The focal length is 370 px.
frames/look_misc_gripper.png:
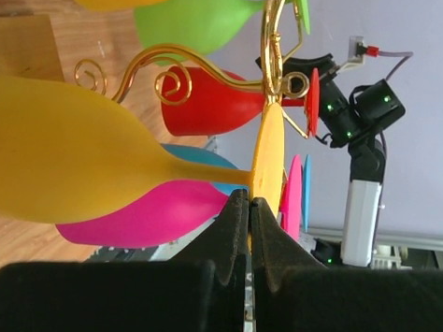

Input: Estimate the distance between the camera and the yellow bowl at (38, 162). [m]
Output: ~0.169 meters
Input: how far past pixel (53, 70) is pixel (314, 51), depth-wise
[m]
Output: ~0.410 meters
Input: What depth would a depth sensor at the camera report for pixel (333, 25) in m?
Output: ~0.838 meters
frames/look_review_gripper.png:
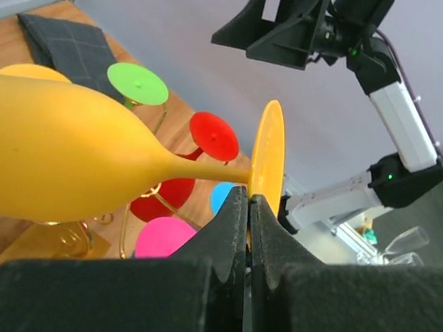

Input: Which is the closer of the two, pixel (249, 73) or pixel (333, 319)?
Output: pixel (333, 319)
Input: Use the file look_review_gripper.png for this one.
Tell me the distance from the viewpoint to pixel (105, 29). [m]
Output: ~1.047 meters
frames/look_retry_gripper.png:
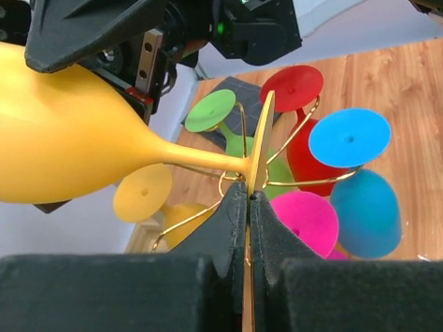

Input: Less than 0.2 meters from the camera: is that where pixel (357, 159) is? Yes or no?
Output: no
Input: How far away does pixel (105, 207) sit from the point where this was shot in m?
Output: ~0.824 meters
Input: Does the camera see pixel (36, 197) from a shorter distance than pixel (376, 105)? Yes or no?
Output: yes
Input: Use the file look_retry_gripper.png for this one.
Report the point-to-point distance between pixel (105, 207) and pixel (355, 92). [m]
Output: ~0.621 meters
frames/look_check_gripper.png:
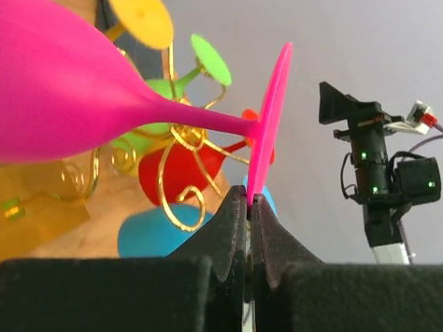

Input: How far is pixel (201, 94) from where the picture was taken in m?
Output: ~1.075 meters
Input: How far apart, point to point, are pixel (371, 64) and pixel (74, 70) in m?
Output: ~0.877 meters
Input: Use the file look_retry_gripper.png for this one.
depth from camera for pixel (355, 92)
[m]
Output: ~0.821 meters
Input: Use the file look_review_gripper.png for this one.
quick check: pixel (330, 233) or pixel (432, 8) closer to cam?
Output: pixel (432, 8)
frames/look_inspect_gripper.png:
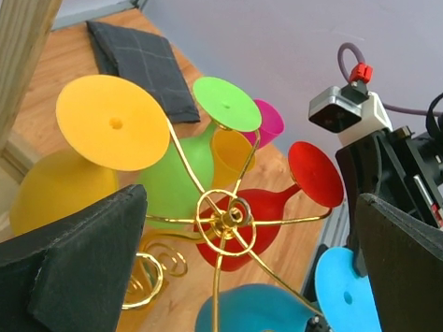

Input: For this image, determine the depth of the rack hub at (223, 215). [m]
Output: ~0.292 meters
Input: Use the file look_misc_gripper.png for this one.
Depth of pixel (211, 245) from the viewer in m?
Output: ~0.088 meters
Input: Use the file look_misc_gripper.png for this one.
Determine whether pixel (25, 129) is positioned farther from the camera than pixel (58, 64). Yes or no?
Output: no
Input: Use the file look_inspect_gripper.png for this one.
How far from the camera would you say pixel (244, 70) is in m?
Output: ~0.935 meters
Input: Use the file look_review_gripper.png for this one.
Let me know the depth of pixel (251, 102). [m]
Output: ~1.025 meters
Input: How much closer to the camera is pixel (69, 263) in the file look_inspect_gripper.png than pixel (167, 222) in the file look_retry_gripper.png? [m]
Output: 0.357 meters
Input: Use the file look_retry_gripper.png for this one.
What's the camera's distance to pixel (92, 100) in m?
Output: ~0.170 meters
